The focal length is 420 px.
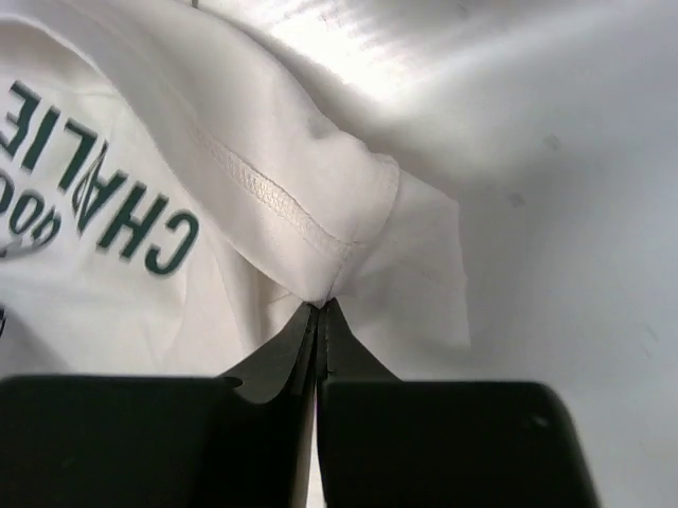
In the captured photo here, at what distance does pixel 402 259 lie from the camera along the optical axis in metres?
0.160

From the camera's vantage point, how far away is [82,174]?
165mm

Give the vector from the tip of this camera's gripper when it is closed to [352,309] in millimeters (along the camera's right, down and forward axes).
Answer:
(12, 4, 22)

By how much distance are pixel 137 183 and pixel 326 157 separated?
0.260ft

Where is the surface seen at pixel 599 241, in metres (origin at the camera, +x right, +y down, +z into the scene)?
(0.089, -0.006, 0.141)

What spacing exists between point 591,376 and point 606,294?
0.038m

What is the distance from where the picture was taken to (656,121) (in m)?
0.123

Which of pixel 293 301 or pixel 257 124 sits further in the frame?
pixel 293 301

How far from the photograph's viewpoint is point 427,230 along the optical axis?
0.506 feet

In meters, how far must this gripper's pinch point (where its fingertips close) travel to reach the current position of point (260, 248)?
0.031

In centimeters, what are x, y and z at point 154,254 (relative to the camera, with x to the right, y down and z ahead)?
(-7.7, -0.2, 17.2)

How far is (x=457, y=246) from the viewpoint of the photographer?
15.5 cm

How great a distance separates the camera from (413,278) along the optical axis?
16.4 cm

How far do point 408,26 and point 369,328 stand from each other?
0.371 feet

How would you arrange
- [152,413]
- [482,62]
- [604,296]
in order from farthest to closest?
[604,296] → [482,62] → [152,413]

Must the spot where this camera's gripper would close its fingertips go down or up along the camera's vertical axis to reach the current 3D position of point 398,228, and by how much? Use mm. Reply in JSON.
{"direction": "up", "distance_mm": 28}

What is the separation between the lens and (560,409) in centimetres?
3.3

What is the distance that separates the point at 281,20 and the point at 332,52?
0.020m

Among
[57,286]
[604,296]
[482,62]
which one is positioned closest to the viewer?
[482,62]

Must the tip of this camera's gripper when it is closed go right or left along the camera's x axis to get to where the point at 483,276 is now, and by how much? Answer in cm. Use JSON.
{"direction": "right", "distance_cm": 6.1}

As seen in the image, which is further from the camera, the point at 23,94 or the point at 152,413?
the point at 23,94

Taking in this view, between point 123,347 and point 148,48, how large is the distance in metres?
0.137

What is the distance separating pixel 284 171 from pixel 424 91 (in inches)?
2.11

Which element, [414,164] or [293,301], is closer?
[414,164]

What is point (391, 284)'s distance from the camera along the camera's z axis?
16.6 centimetres

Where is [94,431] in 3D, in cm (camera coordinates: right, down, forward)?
(-1.8, 1.3, 3.1)

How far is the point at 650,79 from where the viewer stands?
119 mm
